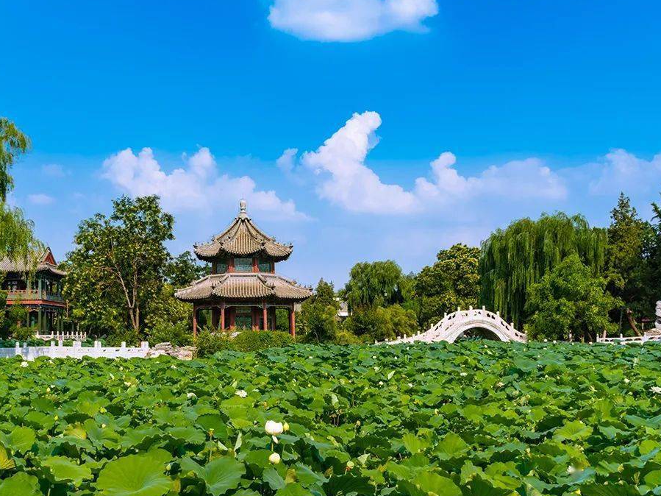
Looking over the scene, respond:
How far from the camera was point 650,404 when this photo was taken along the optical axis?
4364 mm

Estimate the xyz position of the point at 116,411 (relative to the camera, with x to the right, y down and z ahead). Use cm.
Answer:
(-141, 107, 416)

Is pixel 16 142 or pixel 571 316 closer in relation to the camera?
pixel 16 142

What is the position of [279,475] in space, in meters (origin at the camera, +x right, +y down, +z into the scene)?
(-0.20, 0.90, 2.47)

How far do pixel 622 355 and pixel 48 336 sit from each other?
31762mm

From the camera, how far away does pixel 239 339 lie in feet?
77.9

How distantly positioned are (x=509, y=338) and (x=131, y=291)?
18.2 m

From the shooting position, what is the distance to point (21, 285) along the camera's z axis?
40099 millimetres

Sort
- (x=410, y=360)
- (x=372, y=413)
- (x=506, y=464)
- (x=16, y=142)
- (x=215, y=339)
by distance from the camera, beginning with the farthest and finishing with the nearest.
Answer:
(x=215, y=339) > (x=16, y=142) > (x=410, y=360) > (x=372, y=413) > (x=506, y=464)

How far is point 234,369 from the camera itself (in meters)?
7.39

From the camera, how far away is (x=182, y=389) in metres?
5.43

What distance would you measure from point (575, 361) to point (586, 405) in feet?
13.7

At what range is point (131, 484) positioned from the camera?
2.11 meters

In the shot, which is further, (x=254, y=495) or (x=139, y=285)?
(x=139, y=285)

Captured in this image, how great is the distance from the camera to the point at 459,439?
2.89 meters

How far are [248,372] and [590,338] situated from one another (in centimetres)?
2307

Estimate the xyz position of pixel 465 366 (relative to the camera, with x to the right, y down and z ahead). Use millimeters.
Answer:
(1774, 1548, 8079)

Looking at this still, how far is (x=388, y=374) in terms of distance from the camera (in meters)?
6.91

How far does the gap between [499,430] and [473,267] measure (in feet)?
130

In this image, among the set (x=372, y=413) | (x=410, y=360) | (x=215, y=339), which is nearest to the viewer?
(x=372, y=413)

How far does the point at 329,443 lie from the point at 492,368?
16.6 feet

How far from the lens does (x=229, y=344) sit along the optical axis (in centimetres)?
2310

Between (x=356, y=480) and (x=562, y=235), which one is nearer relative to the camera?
(x=356, y=480)
